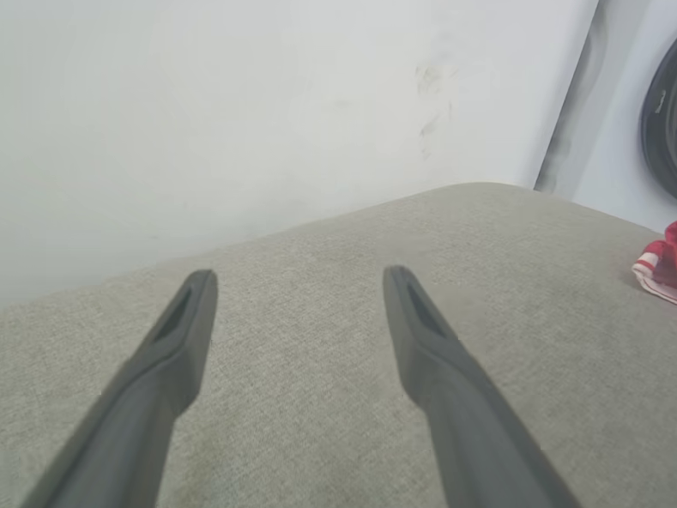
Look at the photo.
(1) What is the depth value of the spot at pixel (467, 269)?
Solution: 33.0 cm
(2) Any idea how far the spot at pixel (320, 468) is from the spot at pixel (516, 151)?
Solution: 94.7 cm
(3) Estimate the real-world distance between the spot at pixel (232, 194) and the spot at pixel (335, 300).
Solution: 30.2 cm
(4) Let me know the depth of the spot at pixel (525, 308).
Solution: 28.8 cm
